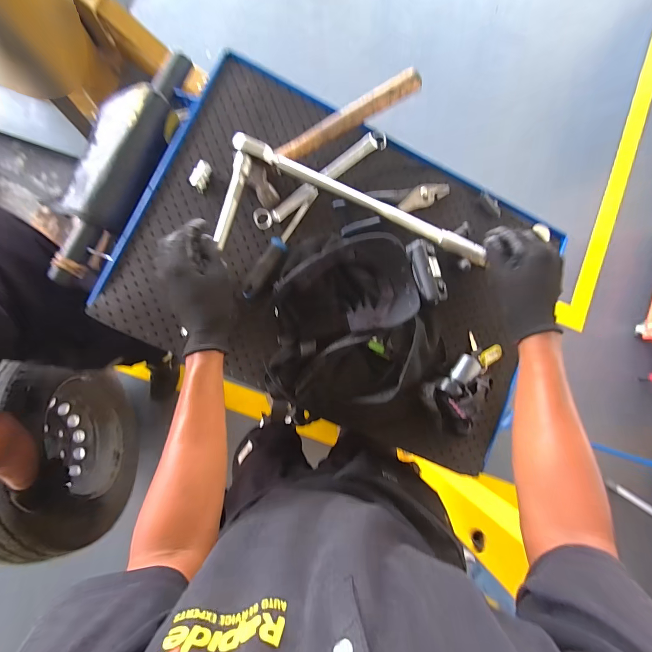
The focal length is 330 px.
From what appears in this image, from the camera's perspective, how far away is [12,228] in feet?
1.82

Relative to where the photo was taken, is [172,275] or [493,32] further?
[493,32]

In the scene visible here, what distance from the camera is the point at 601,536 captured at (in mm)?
344

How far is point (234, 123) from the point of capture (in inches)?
20.92

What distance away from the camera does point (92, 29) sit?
4.371 feet

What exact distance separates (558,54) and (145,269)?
98.33 inches

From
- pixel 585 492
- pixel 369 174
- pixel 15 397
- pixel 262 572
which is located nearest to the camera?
pixel 262 572

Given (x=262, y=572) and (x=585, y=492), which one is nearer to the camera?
(x=262, y=572)

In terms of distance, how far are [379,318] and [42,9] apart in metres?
1.65

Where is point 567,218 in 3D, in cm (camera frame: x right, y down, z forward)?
(133.3, -59.3, 179.6)

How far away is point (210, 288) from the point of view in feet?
1.32

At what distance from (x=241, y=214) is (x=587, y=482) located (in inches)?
22.88

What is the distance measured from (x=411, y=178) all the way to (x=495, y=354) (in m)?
0.34

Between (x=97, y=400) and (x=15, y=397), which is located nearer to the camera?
(x=15, y=397)

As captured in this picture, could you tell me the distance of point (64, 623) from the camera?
9.73 inches

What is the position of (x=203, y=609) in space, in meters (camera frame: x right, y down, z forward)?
(-0.087, 0.201, 0.231)

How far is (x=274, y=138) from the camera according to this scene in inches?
21.15

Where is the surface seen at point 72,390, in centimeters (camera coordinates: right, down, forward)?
(-88.5, 22.4, 113.7)

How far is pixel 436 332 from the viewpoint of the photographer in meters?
0.53

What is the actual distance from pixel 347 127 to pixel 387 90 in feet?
0.29

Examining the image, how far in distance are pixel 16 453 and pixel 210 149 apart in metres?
0.68

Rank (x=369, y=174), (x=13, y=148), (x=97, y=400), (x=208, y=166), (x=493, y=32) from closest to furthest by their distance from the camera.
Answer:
(x=208, y=166)
(x=369, y=174)
(x=97, y=400)
(x=13, y=148)
(x=493, y=32)

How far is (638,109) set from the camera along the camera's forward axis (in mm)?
1774
